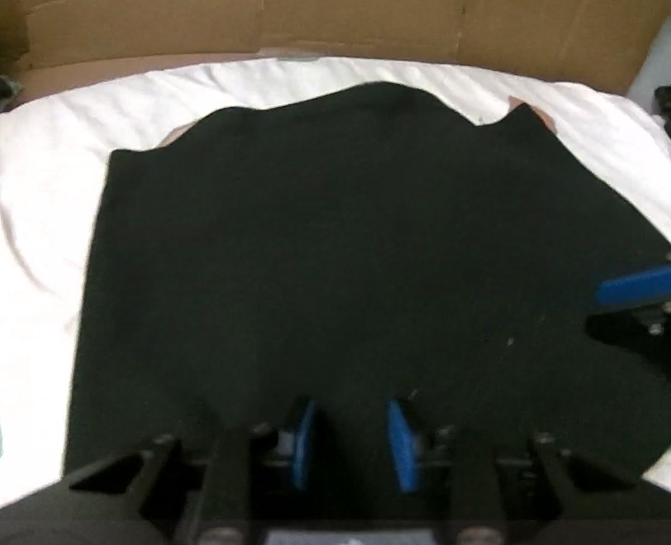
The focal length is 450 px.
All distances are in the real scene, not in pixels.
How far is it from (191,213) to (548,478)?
184 mm

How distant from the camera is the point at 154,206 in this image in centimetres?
20.5

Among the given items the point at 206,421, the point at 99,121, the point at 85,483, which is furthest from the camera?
the point at 99,121

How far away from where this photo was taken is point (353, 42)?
1.315 ft

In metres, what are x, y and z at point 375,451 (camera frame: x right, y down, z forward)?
(0.013, 0.060, 0.137)

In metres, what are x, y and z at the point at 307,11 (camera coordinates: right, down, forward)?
(-0.031, -0.260, 0.379)

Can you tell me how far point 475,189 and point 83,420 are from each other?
20.4cm

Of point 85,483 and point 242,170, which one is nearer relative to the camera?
point 85,483

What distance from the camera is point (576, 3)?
33.7 cm

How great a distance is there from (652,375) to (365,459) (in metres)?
0.138

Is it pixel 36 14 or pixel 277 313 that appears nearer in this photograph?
pixel 277 313

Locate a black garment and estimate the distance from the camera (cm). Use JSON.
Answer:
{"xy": [354, 242], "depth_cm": 18.8}

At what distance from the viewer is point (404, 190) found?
0.204 m

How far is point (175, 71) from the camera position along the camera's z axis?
0.317m

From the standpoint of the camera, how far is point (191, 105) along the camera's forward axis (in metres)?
0.285

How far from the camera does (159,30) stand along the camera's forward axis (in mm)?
386

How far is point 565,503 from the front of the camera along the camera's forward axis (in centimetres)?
6.0

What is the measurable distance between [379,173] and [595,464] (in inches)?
6.61
